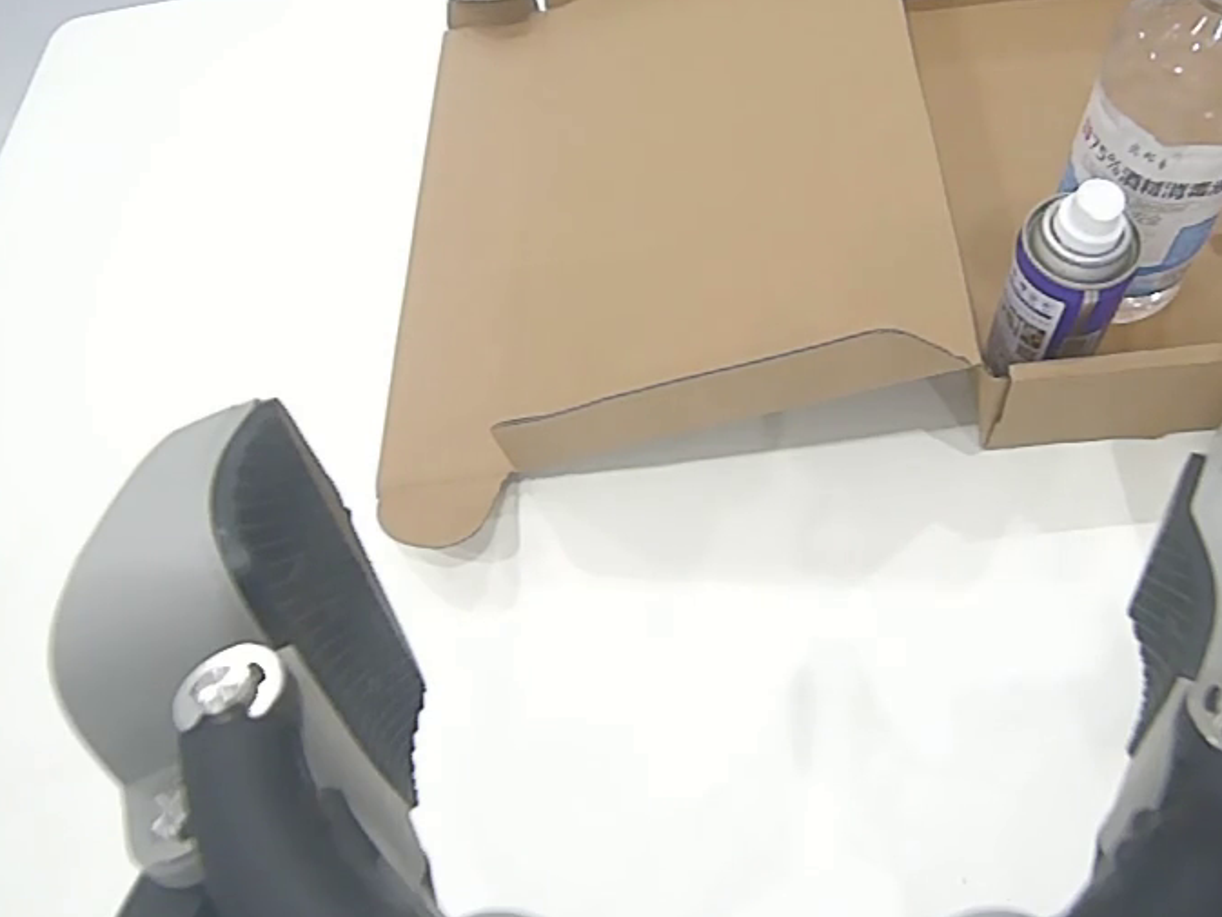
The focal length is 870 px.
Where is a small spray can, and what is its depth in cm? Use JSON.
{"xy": [1079, 246], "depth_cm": 30.4}
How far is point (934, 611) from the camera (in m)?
0.355
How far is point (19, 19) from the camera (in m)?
1.967
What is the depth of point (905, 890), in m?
0.311
